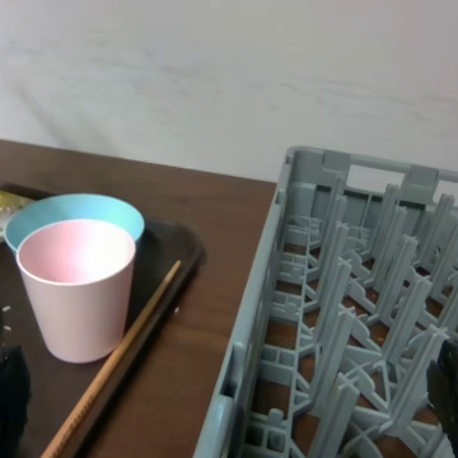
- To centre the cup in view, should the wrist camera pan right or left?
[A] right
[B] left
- B
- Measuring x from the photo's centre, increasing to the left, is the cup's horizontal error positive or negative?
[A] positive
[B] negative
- A
